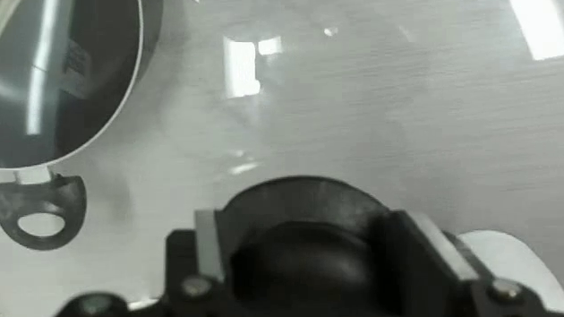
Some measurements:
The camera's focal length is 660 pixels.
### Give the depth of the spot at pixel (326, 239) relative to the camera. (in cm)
The camera is 16.2 cm from the spot at pixel (326, 239).

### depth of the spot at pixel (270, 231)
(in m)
Looks like 0.163 m.

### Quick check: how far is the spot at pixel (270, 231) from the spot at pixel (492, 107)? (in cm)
43.1 cm

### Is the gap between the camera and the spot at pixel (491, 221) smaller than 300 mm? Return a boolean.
False

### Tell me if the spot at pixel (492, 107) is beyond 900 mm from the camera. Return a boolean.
False

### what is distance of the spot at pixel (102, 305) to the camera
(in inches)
I'd say 4.4 in.

